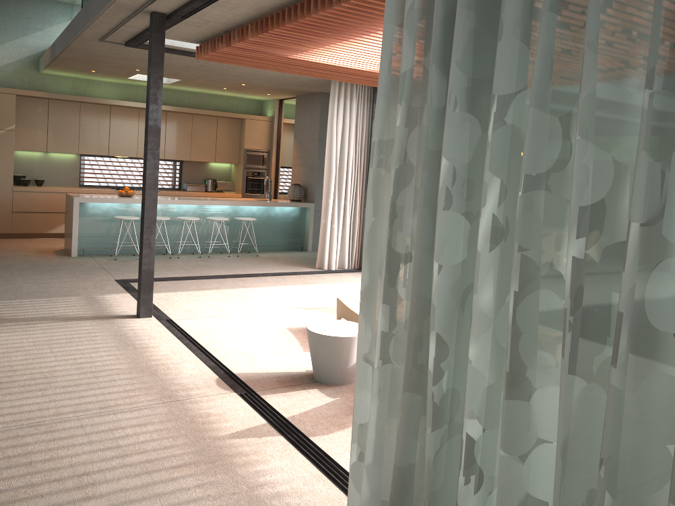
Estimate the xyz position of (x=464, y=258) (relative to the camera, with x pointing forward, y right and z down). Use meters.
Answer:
(1.84, 0.39, 0.02)

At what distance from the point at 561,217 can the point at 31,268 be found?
7.81 metres

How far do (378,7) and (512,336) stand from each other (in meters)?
3.20

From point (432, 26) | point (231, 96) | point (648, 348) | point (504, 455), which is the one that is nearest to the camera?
point (648, 348)

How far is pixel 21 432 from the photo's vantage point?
135 inches

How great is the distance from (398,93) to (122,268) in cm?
702

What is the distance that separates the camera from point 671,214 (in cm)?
135

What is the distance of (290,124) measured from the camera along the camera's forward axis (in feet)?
42.5

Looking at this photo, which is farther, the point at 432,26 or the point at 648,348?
the point at 432,26

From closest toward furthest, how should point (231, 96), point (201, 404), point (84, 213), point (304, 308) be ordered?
point (201, 404), point (304, 308), point (84, 213), point (231, 96)

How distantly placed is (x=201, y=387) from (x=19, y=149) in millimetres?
8129

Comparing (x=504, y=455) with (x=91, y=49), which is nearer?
(x=504, y=455)

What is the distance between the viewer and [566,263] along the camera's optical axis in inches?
58.2

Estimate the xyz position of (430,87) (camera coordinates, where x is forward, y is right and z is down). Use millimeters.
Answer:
(1902, 302, -539)

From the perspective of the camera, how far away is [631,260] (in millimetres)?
1343

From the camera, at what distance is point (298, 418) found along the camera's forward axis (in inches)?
153

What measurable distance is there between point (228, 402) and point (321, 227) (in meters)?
5.41

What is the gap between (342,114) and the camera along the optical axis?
899cm

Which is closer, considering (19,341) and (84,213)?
(19,341)

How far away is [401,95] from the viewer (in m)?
2.07

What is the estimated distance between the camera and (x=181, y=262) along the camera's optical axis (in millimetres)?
9125

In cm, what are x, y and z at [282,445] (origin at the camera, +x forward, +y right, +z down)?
(347, -31, 109)

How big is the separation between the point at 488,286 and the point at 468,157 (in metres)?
0.39
